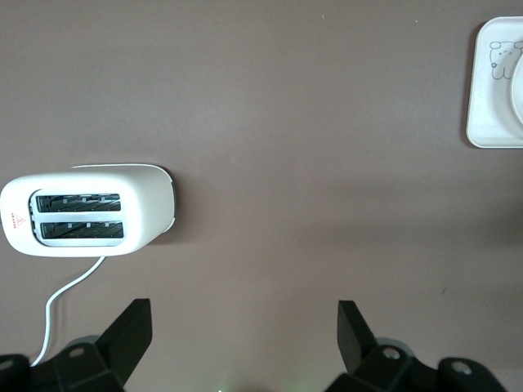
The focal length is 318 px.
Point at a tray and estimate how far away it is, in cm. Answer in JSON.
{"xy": [491, 122], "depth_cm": 57.1}
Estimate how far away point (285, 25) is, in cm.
56.0
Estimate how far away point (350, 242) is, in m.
0.623
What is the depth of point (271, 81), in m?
0.577
